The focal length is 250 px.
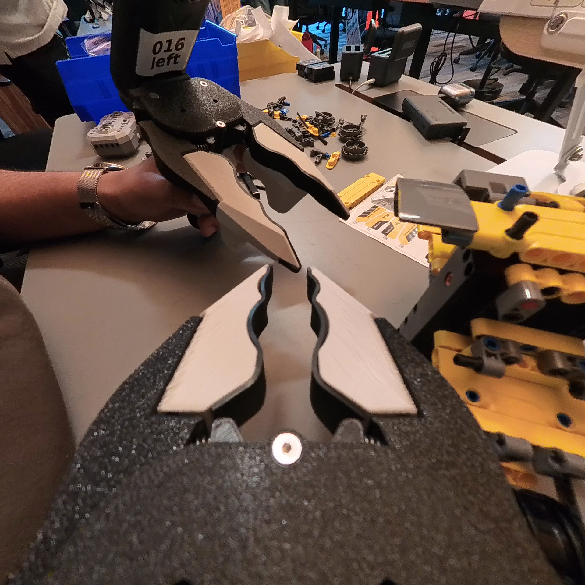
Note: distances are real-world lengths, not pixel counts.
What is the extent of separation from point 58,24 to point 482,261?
45.70 inches

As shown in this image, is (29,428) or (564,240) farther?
(29,428)

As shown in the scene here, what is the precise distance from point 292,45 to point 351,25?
3092 mm

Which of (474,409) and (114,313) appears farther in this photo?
(114,313)

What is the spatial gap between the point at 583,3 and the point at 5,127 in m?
3.197

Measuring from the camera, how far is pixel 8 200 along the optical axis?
0.244 meters

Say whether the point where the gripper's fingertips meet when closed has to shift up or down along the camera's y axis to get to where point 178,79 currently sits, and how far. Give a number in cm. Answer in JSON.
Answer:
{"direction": "up", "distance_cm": 14.1}

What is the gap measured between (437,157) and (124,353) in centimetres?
45.2

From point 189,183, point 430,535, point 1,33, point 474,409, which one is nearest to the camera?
point 430,535

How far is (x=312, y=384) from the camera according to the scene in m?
0.079

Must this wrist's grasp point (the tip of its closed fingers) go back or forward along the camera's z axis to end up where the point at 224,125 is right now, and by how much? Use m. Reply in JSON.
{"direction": "forward", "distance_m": 0.023}

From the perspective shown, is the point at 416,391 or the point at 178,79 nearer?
the point at 416,391

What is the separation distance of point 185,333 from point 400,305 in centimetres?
18.1

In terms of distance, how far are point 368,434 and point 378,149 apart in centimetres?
42.2

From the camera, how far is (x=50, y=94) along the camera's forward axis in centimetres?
77.0

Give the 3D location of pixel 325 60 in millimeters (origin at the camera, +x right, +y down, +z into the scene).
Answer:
(429, -3035, 3215)

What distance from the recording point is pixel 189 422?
60mm

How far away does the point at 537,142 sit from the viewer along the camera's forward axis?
0.368 meters

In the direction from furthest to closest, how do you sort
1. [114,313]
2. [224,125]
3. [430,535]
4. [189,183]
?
[114,313], [224,125], [189,183], [430,535]

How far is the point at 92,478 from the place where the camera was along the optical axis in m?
0.051

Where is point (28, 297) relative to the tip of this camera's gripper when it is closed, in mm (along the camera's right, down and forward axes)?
(-250, 19, 80)

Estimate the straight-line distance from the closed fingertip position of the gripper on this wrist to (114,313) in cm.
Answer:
17.5

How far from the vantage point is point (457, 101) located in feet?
1.477

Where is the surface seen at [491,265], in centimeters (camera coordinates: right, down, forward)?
(7.7, -1.1, 9.5)

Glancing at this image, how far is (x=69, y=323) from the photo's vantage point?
214mm

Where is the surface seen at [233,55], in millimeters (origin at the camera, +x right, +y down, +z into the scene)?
(-105, -420, 435)

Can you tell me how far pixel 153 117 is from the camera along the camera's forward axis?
0.156m
